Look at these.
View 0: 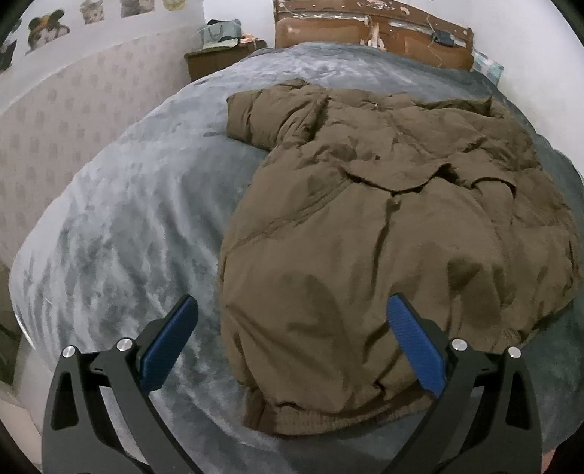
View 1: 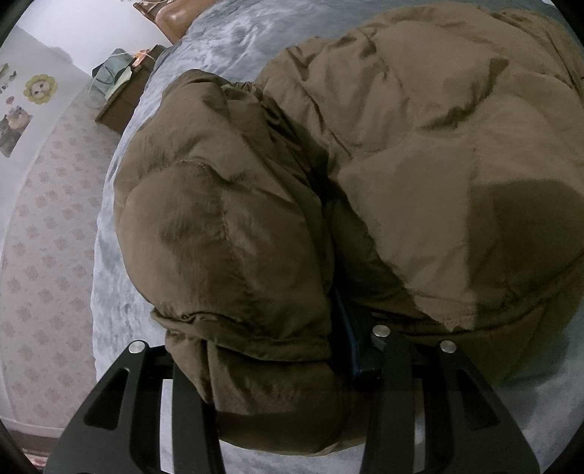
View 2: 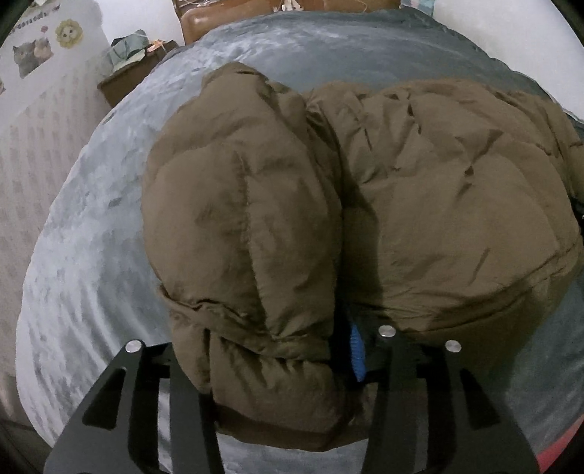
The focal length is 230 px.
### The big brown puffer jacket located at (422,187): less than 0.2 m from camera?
Yes.

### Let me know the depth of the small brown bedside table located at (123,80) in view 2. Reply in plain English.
From the look of it, the small brown bedside table located at (123,80) in view 2 is 1.078 m from the camera.

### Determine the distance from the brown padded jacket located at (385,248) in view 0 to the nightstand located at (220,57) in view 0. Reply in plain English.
The brown padded jacket located at (385,248) in view 0 and the nightstand located at (220,57) in view 0 are 1.941 m apart.

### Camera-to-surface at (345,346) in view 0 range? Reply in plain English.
Measured from the camera, the surface at (345,346) in view 0 is 0.115 m away.

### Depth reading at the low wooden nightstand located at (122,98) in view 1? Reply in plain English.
The low wooden nightstand located at (122,98) in view 1 appears at a camera distance of 1.005 m.

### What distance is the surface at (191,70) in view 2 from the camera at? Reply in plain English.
The distance from the camera to the surface at (191,70) in view 2 is 0.567 m.

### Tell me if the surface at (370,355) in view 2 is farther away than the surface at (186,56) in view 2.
No.

